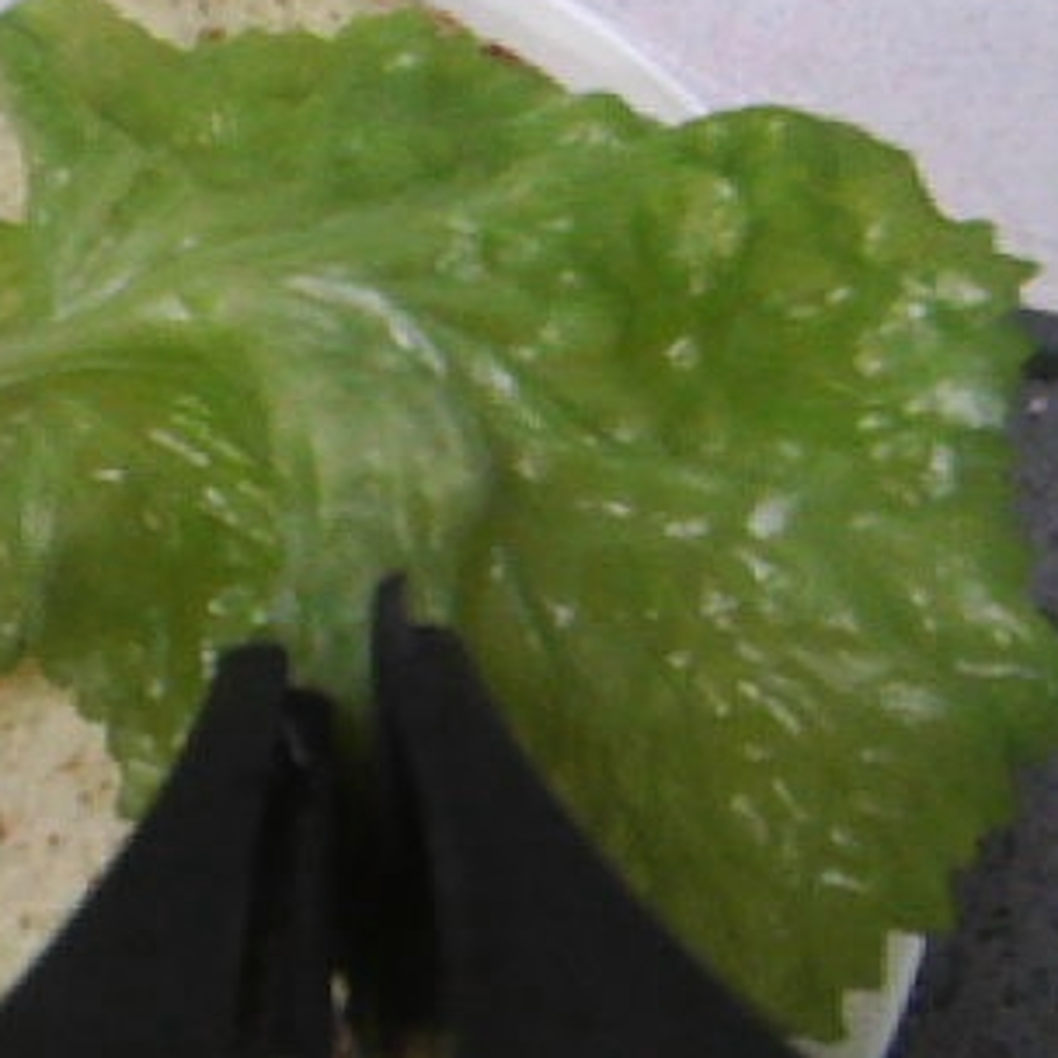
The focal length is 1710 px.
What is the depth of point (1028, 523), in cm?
21.4
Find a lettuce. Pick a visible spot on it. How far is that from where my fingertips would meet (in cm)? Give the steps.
Where the fingertips would meet: pixel (357, 774), depth: about 11.7 cm
Lettuce: pixel (349, 308), depth: about 15.1 cm
Forward = object depth - fingertip depth = 15.1 - 11.7 = 3.4 cm
Right of the fingertips: about 0.0 cm
Down from the fingertips: about -3.2 cm
Distance = sqrt(forward^2 + right^2 + down^2) = sqrt(3.4^2 + 0.0^2 + (-3.2)^2) = 4.7 cm
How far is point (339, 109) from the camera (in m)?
0.18
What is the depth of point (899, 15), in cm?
23.6
